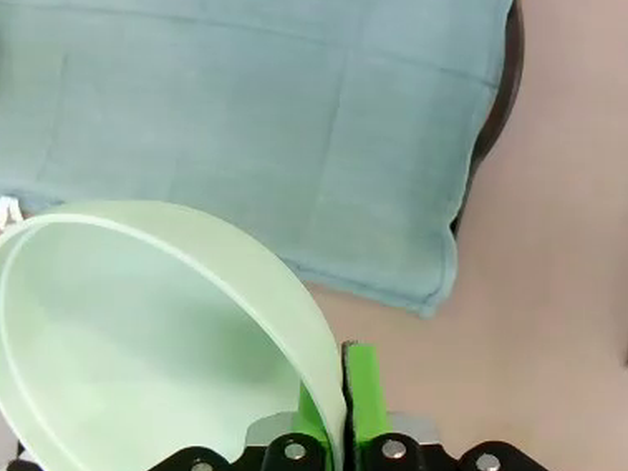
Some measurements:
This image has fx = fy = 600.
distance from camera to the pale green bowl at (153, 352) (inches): 7
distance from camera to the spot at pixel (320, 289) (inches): 18
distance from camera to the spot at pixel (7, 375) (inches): 7
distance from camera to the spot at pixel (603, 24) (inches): 14
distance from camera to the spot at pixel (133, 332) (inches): 7
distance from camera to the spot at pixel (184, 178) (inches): 17
